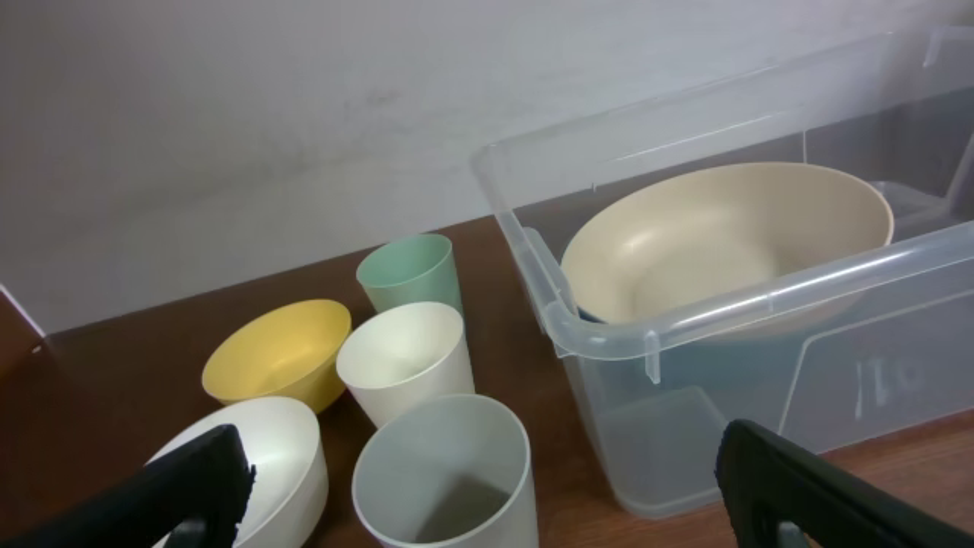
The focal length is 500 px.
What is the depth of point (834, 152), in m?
0.434
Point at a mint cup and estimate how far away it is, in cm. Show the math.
Position in the image: (414, 258)
Opposite edges: (356, 274), (455, 274)
Size in the image = 455 - 356 = 99 px
Physical size ≈ 7.7 cm
Distance = focal length * physical size / size in the image = 500 * 7.7 / 99 = 38.9 cm
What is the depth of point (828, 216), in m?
0.331
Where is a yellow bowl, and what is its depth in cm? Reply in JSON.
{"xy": [271, 360], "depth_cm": 43.0}
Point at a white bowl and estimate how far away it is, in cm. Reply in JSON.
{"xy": [276, 420], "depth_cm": 32.7}
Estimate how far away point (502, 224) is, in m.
0.268
